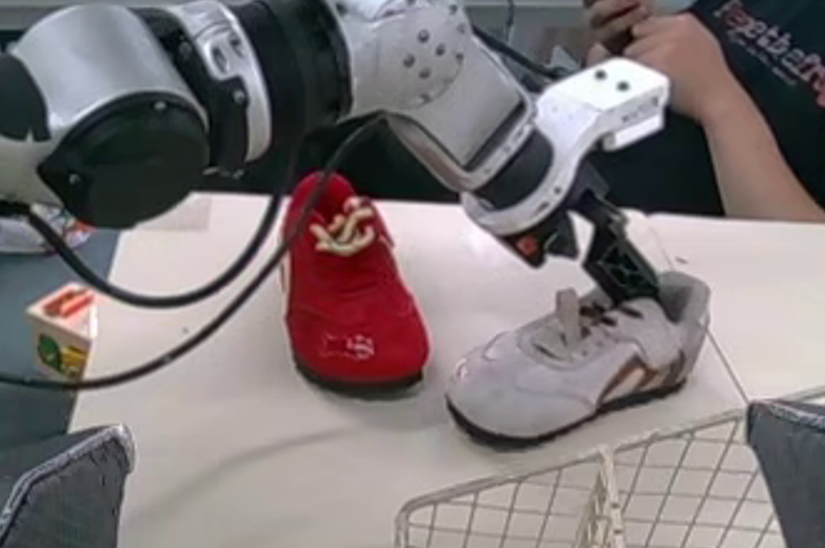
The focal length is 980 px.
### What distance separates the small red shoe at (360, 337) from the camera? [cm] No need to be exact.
about 53 centimetres

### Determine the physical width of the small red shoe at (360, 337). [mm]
about 66 millimetres

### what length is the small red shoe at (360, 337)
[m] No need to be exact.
about 0.10 metres

